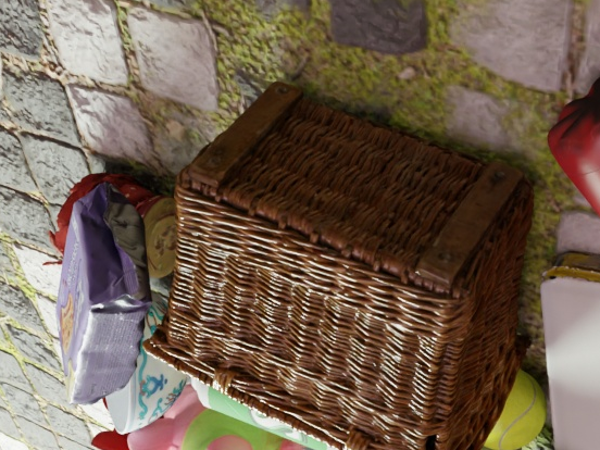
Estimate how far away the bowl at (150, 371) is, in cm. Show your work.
Edge pixels: (168, 281), (112, 421)
Actual size: about 14.3 cm
Size in the image = sqrt((168 - 112)^2 + (421 - 281)^2) = 151 px
Focal length: about 1000 px
Depth = focal length * actual size / size in the image = 1000 * 14.3 / 151 = 94.7 cm
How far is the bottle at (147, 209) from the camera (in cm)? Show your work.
Edge pixels: (49, 233), (174, 265)
Actual size: about 11.0 cm
Size in the image = sqrt((174 - 49)^2 + (265 - 233)^2) = 129 px
Depth = focal length * actual size / size in the image = 1000 * 11.0 / 129 = 85.3 cm
